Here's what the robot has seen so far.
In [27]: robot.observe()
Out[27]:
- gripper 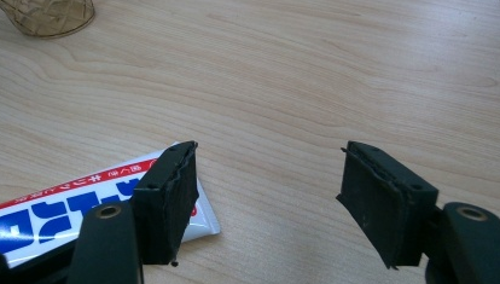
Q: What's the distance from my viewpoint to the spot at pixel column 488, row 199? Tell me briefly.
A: It's about 6.0 in away.
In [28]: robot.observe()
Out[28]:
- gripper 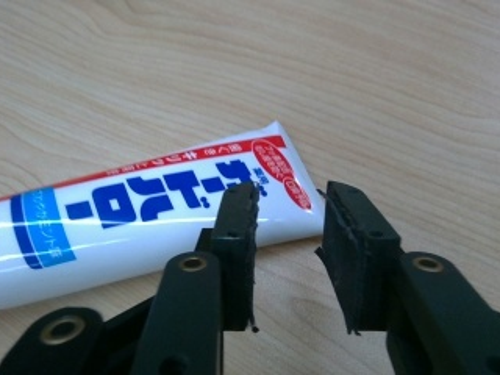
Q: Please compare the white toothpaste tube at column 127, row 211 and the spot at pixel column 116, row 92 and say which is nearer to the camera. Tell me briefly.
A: The white toothpaste tube at column 127, row 211 is the nearer one.
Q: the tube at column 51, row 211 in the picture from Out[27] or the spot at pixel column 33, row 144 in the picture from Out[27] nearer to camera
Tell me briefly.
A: The tube at column 51, row 211 in the picture from Out[27] is nearer the lens.
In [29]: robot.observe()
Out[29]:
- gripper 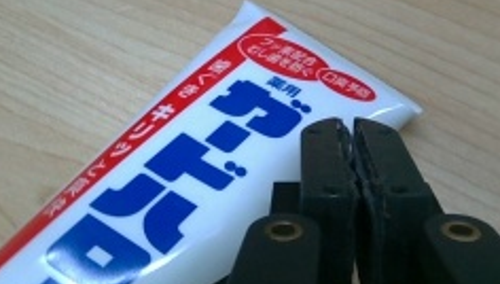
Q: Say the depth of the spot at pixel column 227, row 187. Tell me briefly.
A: The spot at pixel column 227, row 187 sits about 3.6 in away.
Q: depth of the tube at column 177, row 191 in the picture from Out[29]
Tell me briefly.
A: About 4.3 in from the camera.
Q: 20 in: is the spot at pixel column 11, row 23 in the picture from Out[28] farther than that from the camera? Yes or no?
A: no
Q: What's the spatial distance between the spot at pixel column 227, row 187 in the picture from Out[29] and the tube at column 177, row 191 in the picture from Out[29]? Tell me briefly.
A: About 0.8 in.
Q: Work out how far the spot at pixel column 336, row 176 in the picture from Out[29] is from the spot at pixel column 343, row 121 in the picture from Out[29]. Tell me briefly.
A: The distance is about 1.0 in.
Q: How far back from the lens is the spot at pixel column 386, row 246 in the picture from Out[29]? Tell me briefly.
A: 2.8 in from the camera.
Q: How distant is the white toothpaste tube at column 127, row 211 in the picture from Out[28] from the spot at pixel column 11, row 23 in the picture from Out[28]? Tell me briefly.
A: ~7.5 in
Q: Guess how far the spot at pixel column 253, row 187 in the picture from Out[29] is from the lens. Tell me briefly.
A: Roughly 3.6 in.
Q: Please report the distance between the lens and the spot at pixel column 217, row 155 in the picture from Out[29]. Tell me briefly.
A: It's about 4.1 in away.
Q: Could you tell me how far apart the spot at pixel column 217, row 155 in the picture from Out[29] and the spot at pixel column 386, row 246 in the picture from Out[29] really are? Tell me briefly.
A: About 1.8 in.
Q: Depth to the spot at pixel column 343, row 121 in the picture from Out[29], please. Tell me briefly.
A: Depth: 3.9 in.
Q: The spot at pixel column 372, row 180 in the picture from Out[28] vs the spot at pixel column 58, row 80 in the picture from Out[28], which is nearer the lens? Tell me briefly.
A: Looks like the spot at pixel column 372, row 180 in the picture from Out[28].
